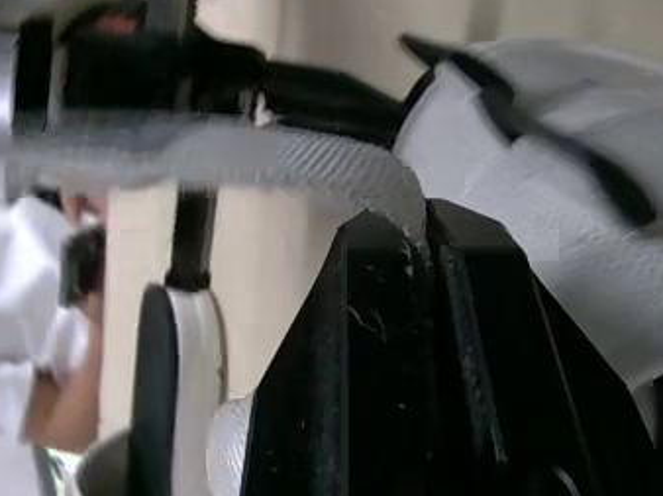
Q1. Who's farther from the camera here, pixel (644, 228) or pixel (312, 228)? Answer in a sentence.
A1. Pixel (312, 228) sits farther back.

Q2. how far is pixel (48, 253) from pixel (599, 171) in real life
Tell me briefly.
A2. Roughly 1.000 m in a straight line.

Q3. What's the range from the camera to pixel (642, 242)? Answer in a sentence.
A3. Pixel (642, 242) sits about 0.096 m away.

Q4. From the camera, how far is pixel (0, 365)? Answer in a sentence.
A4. I'd say 1.026 m.

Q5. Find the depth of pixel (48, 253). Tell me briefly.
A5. About 1.021 m.

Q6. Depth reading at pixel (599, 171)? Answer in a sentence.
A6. It's 0.109 m away.

